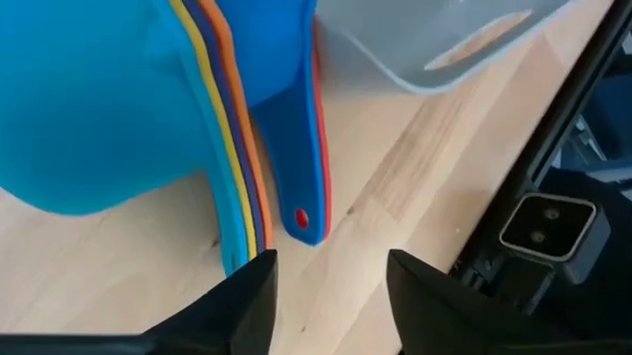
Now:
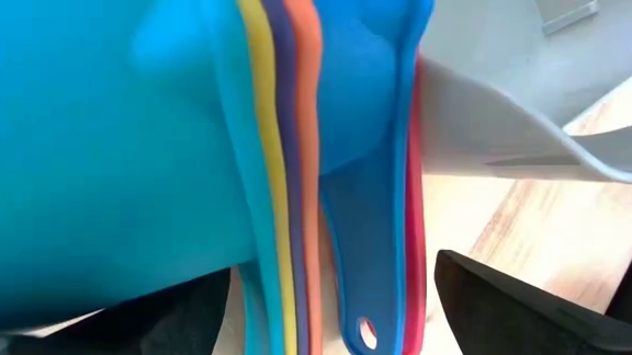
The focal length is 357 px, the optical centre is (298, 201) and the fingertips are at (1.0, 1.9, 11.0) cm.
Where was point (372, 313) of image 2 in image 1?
[303, 204]
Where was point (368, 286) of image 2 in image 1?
[298, 186]
